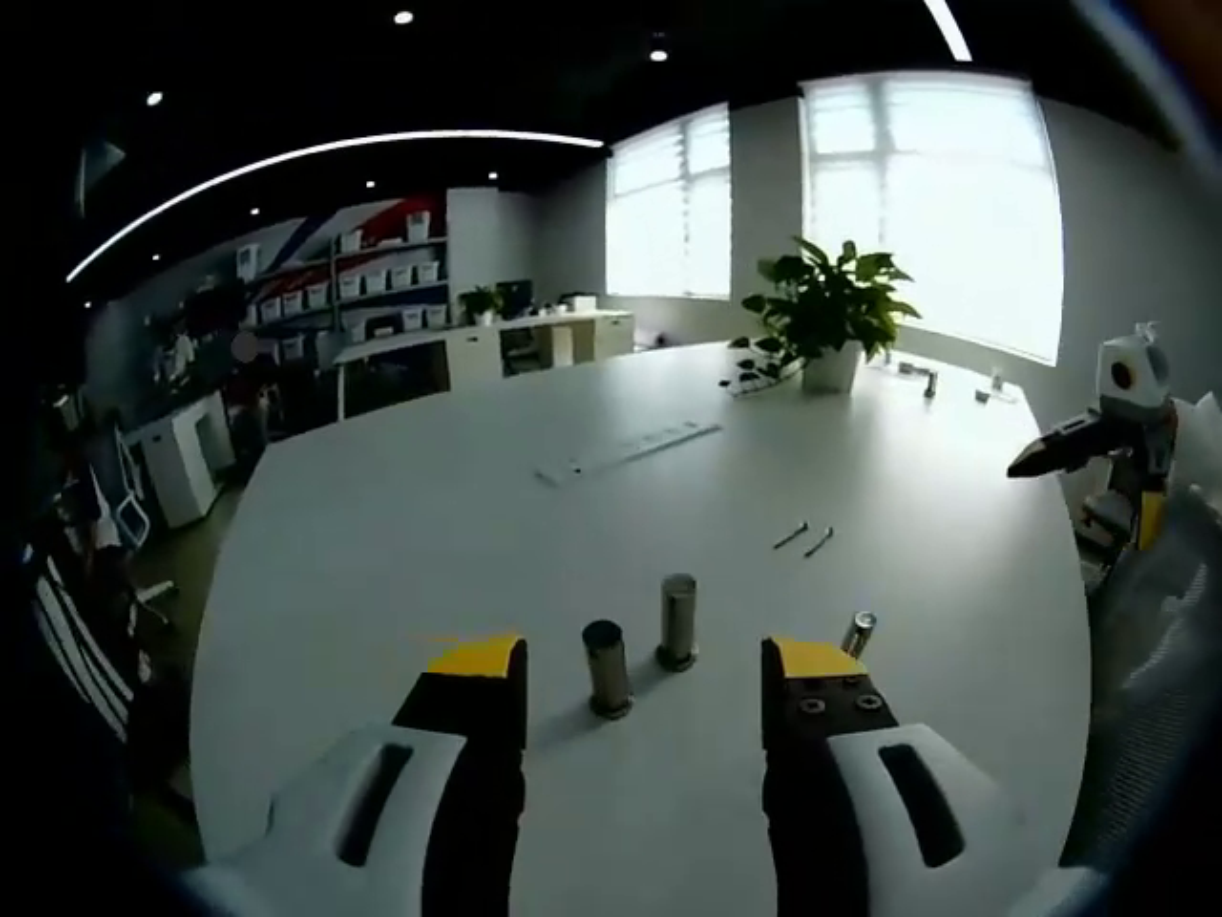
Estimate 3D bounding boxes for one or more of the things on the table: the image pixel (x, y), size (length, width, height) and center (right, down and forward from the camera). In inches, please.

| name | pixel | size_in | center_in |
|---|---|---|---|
| metal cylinder | [602, 640] | [0.8, 0.6, 2.5] | [-0.1, 4.5, 7.5] |
| metal cylinder | [676, 652] | [0.8, 0.7, 2.5] | [1.5, 3.9, 8.5] |

